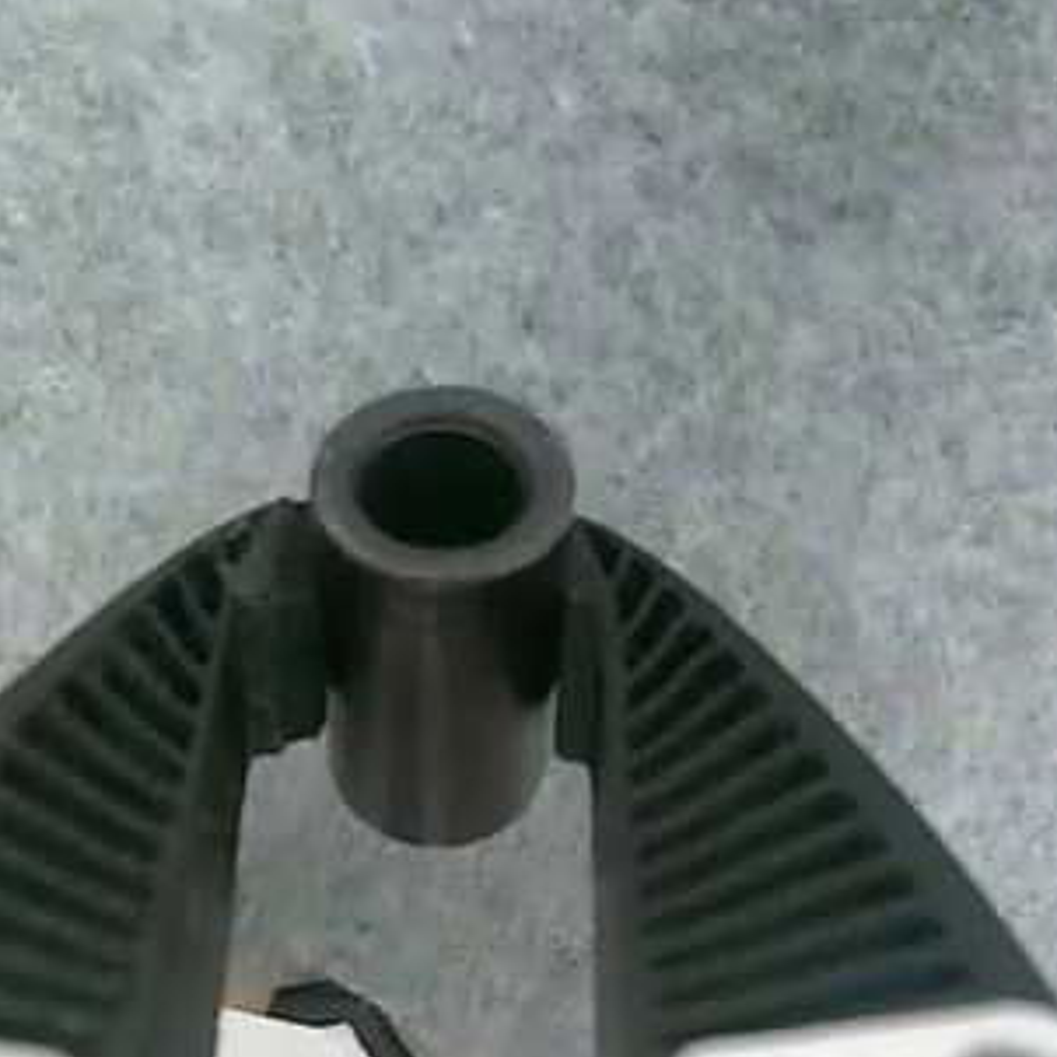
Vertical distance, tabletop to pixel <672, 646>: 6.1 inches
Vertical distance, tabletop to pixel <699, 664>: 6.2 inches
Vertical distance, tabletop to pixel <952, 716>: 0.0 inches
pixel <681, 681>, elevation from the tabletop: 6.3 inches
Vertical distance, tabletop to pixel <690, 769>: 6.6 inches
